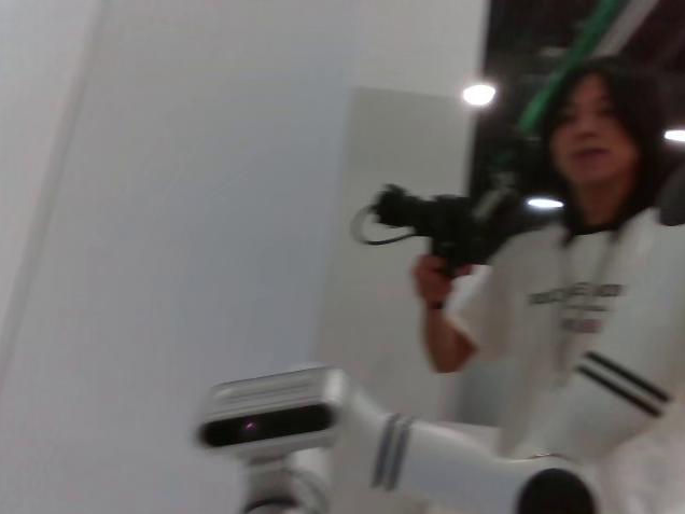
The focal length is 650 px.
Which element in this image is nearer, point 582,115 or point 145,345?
point 145,345

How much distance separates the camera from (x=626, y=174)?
1078mm

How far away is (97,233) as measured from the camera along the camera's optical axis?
0.890 metres

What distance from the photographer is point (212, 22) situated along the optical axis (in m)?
1.012

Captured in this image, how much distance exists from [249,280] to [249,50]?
366mm

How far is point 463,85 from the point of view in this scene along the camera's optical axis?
2084 mm

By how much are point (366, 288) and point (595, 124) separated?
902mm

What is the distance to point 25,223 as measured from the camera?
2.731 ft

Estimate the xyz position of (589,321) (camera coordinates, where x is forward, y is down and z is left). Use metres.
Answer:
(1.043, 0.102, -0.388)

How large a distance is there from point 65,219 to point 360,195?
117.3 centimetres

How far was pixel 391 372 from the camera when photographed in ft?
5.811

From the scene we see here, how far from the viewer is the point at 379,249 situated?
1.908 m

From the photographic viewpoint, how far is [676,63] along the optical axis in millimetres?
4123

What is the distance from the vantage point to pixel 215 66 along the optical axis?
99.2cm

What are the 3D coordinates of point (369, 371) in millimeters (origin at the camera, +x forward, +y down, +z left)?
(1766, 308, -74)

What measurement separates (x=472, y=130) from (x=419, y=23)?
40.7 centimetres

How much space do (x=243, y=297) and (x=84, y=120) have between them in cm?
34.3

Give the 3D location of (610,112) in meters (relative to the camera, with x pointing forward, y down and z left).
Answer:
(1.078, -0.234, -0.433)

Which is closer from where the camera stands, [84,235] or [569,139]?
[84,235]

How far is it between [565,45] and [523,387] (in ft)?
12.809

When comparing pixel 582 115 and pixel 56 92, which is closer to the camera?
pixel 56 92
